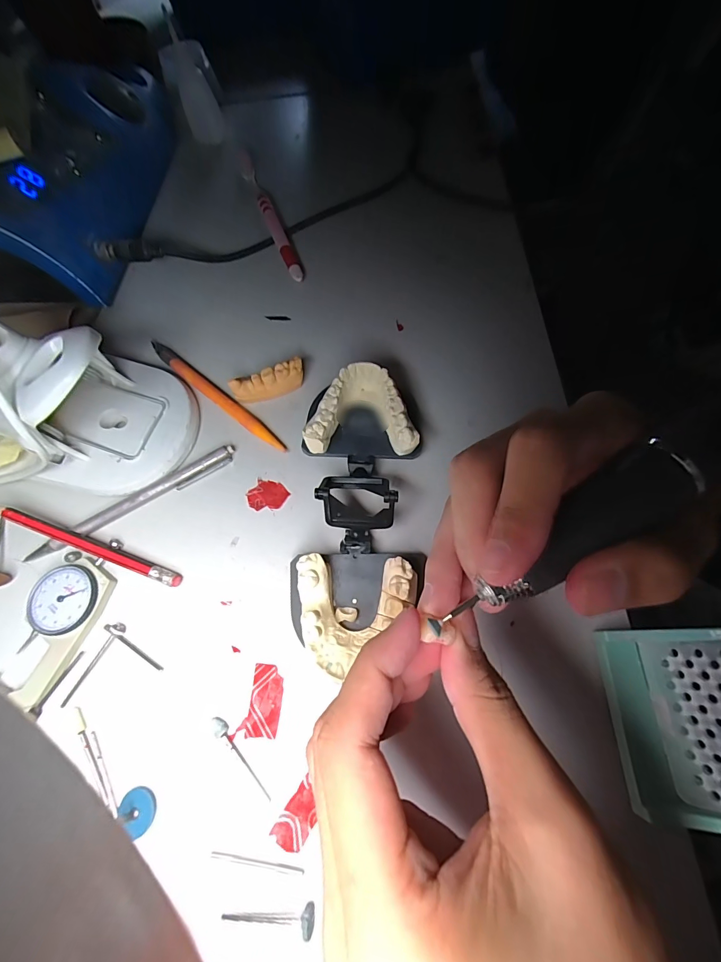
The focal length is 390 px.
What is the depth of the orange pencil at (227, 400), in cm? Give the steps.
Edges: (152, 345), (286, 451)
True span across the view ~ 11.9 cm
Apparent span = sqrt((286 - 152)**2 + (451 - 345)**2) = 171 px
Distance = focal length * true span / apparent span = 390 * 11.9 / 171 = 27.1 cm
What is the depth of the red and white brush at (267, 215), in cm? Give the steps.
Edges: (239, 150), (301, 282)
True span across the view ~ 12.6 cm
Apparent span = sqrt((301 - 239)**2 + (282 - 150)**2) = 146 px
Distance = focal length * true span / apparent span = 390 * 12.6 / 146 = 33.7 cm
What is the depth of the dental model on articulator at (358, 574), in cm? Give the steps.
Edges: (342, 368), (342, 681)
True span across the view ~ 17.9 cm
Apparent span = 681 - 368 = 313 px
Distance = focal length * true span / apparent span = 390 * 17.9 / 313 = 22.3 cm
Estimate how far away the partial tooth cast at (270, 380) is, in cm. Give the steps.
Edges: (233, 396), (304, 371)
True span across the view ~ 5.1 cm
Apparent span = sqrt((304 - 233)**2 + (396 - 371)**2) = 75 px
Distance = focal length * true span / apparent span = 390 * 5.1 / 75 = 26.5 cm
